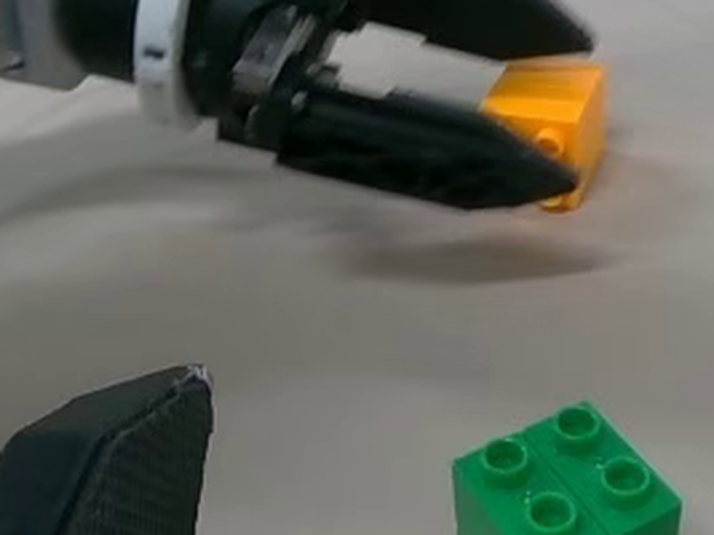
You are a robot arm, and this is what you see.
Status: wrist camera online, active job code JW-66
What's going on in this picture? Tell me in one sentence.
A black gripper with pointed fingers is near an orange toy block on a pale surface, with a green studded block at the bottom right and another dark finger at the bottom left.
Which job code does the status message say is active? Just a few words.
Job code JW-66
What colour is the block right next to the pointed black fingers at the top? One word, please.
Orange
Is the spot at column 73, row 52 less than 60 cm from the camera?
Yes.
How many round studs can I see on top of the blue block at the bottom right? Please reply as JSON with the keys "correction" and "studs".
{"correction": "The block at the bottom right is green, not blue.", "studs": 4}
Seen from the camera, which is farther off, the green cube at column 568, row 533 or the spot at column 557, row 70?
The spot at column 557, row 70.
